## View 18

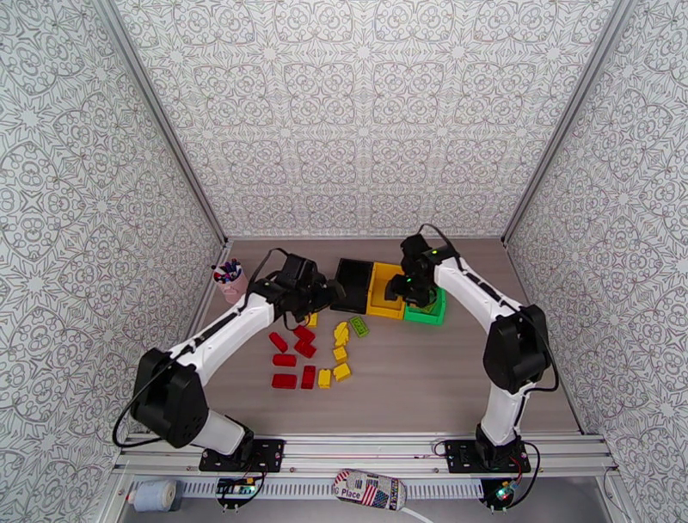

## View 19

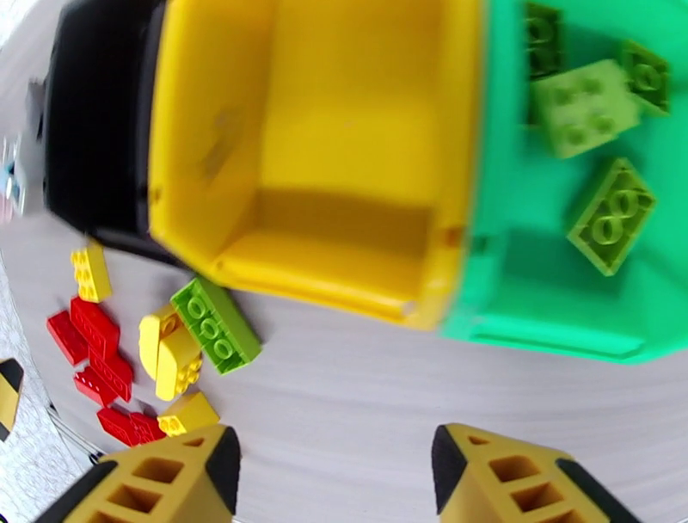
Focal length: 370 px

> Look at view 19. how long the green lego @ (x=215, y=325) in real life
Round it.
6 cm
